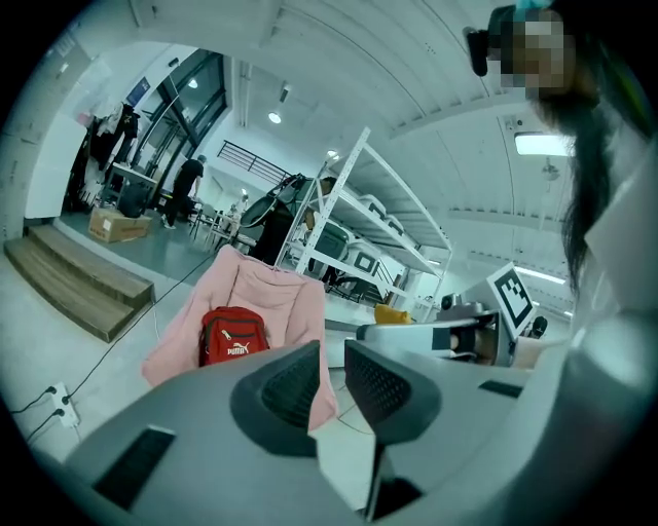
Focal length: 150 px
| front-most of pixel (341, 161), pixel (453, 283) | pixel (341, 161) |
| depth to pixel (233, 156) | 4.81 m |
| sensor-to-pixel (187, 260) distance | 2.01 m |
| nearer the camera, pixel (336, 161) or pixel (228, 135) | pixel (336, 161) |
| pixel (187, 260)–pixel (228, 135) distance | 5.80 m |
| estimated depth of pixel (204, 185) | 4.52 m |
